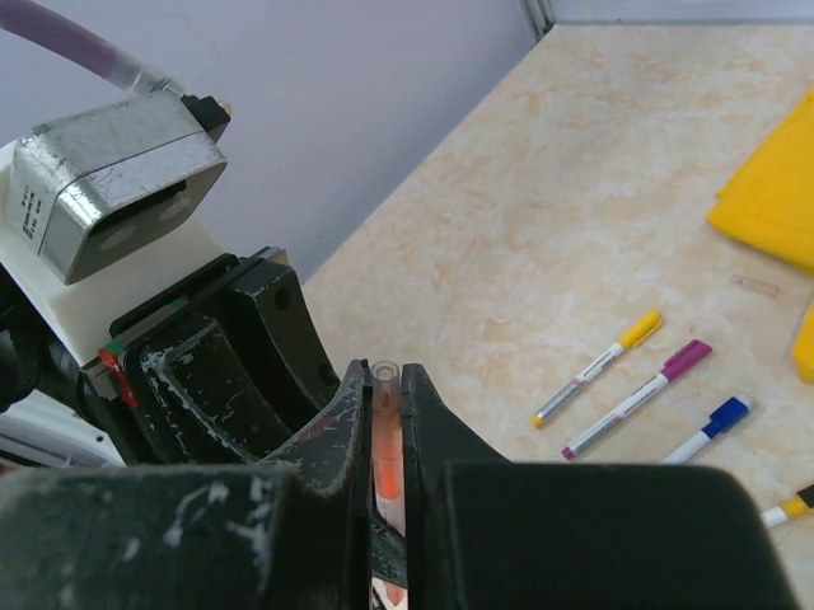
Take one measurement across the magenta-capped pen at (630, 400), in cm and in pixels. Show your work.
Physical size ≈ 13.9 cm
Edges: (562, 454), (704, 343)
Apparent size = √((704 - 562)² + (454 - 343)²) = 180 px
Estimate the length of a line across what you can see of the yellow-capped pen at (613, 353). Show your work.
Physical size ≈ 14.0 cm
Edges: (533, 425), (659, 314)
Apparent size = √((659 - 533)² + (425 - 314)²) = 168 px
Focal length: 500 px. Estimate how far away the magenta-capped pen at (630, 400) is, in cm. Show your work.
Depth = focal length × physical size / apparent size = 500 × 13.9 / 180 = 38.6 cm
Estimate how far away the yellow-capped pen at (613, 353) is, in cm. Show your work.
Depth = focal length × physical size / apparent size = 500 × 14.0 / 168 = 41.7 cm
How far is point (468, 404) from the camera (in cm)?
47.5
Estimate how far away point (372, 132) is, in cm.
75.6
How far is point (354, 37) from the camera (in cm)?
68.4
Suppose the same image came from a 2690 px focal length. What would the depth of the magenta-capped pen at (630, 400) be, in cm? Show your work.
Depth = focal length × physical size / apparent size = 2690 × 13.9 / 180 = 207.7 cm
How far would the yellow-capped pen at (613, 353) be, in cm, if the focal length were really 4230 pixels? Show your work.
Depth = focal length × physical size / apparent size = 4230 × 14.0 / 168 = 352.5 cm
